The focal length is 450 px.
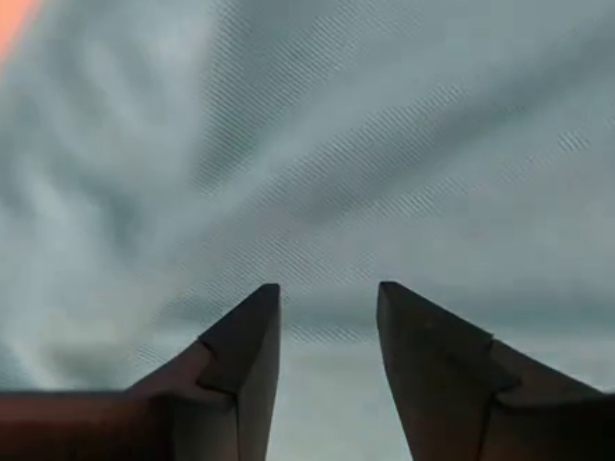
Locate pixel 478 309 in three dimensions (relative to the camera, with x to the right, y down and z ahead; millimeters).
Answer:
(53, 24, 141)

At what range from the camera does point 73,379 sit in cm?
15.0

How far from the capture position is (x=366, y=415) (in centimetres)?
14.9

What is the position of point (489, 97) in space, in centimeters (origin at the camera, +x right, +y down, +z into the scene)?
(5.2, -3.8, 13.0)

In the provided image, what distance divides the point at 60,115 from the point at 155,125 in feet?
0.095

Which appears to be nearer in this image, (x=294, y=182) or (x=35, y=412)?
(x=35, y=412)

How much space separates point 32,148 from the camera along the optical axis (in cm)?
13.4

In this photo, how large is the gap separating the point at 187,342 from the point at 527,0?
5.62 inches

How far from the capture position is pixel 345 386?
148 millimetres

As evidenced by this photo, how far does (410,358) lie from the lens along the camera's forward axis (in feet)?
0.281

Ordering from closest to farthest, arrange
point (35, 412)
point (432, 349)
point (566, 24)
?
point (35, 412) → point (432, 349) → point (566, 24)

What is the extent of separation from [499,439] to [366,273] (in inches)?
3.32

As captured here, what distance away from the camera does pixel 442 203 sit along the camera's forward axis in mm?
136

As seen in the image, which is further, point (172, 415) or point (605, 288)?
point (605, 288)

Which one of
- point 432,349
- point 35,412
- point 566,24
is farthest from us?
point 566,24

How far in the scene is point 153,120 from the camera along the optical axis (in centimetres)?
13.2

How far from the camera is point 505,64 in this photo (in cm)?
12.8

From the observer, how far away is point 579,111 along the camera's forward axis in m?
0.130

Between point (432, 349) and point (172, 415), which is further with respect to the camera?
point (432, 349)

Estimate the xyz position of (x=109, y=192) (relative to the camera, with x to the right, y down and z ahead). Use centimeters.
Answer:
(-6.1, -1.2, 13.6)

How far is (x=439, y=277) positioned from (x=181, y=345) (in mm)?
86

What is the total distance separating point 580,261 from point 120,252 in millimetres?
141

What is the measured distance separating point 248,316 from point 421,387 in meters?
0.034
